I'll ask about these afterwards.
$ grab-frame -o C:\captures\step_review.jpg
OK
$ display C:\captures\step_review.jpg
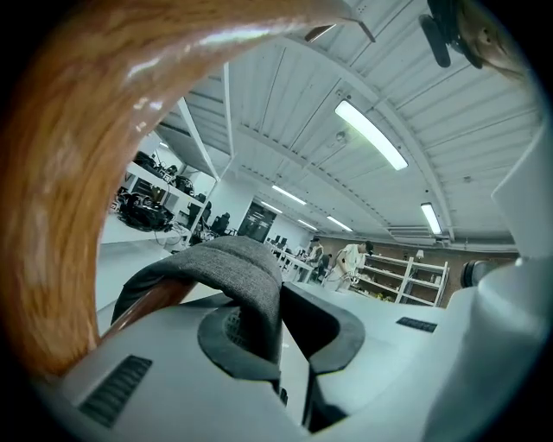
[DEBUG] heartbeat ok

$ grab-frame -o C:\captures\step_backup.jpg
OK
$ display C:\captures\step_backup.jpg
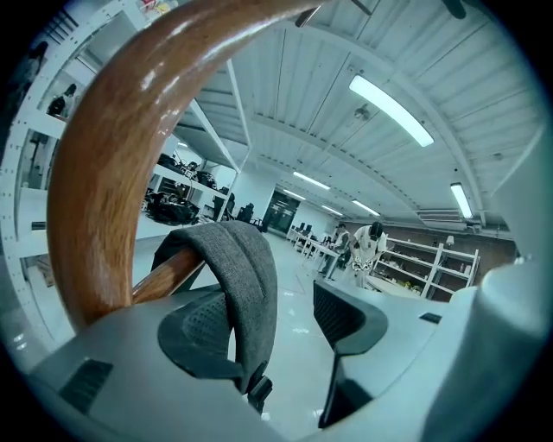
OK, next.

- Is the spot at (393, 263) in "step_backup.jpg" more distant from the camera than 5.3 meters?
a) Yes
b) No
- b)
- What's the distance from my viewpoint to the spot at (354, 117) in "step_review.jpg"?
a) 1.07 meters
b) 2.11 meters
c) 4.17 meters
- a)
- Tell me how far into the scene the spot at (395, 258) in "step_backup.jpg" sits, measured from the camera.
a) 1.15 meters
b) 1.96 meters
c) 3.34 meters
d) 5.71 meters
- c)
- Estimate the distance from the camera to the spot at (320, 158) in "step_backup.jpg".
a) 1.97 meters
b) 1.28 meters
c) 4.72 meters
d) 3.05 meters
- d)
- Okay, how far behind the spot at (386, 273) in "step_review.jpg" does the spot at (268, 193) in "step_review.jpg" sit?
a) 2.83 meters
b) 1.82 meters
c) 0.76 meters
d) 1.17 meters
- b)
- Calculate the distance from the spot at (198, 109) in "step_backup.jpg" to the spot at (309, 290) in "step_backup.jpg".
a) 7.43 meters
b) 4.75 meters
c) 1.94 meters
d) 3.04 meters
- d)
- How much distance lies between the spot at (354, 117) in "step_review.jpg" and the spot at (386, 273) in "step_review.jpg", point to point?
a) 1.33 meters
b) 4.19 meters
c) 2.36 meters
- b)
